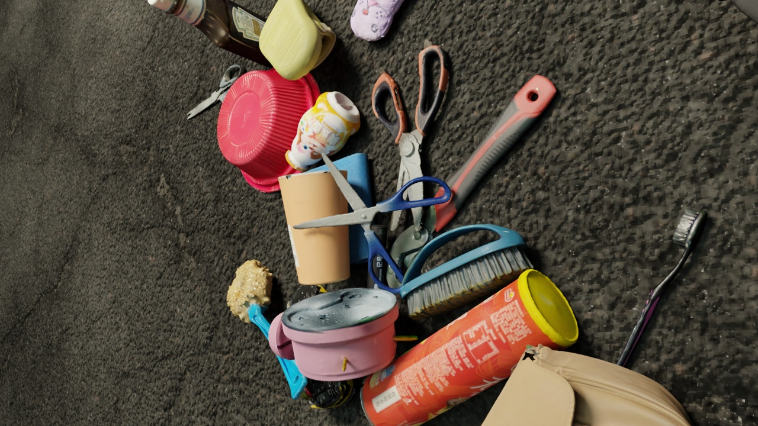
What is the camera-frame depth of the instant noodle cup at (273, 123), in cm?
77.3
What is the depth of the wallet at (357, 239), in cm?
67.0
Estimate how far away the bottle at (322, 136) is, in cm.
68.7
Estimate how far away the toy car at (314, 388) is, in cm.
65.4
